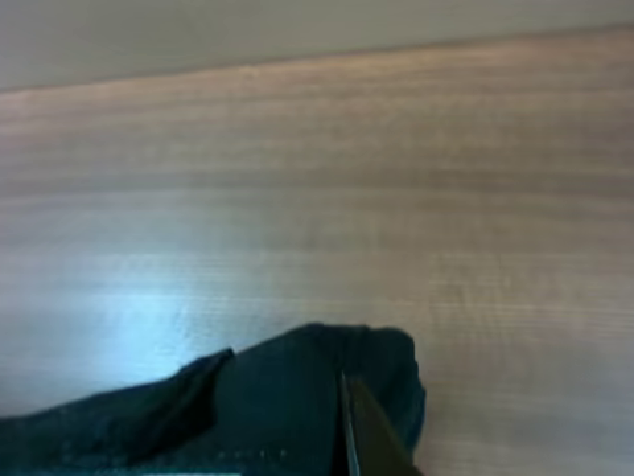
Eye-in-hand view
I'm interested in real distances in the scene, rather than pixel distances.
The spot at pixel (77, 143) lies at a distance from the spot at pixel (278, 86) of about 15.6 centimetres.
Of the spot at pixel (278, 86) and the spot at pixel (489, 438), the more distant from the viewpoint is the spot at pixel (278, 86).
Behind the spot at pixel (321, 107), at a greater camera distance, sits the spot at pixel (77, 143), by 4.4 centimetres.
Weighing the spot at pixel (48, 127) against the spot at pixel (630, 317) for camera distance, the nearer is the spot at pixel (630, 317).
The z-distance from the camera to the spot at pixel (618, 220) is 21.4 centimetres.
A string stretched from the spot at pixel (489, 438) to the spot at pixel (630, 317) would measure 9.1 centimetres.
